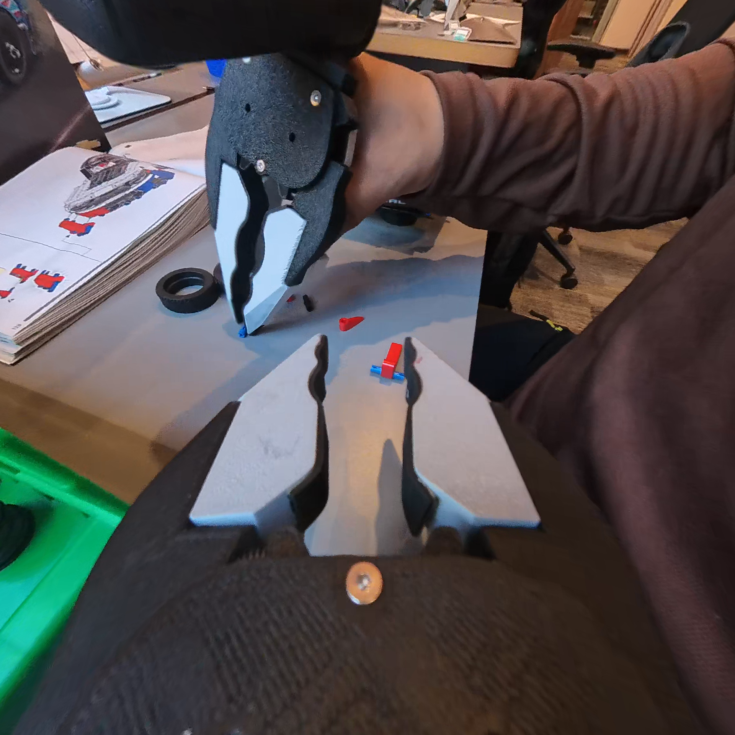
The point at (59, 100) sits 0.343 m from the camera.
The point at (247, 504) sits 0.065 m from the camera.
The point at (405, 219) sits 0.338 m from the camera.
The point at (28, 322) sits 0.210 m from the camera.
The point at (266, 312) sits 0.212 m from the camera.
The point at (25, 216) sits 0.280 m from the camera.
